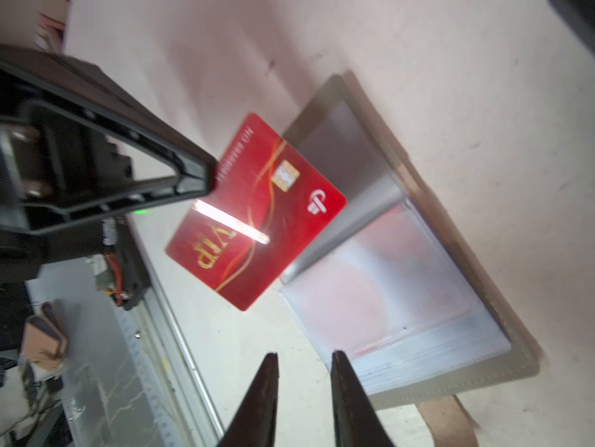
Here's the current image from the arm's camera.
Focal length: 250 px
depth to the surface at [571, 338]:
0.095 m
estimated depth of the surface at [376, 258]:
0.129 m
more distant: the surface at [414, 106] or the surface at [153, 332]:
The surface at [153, 332]
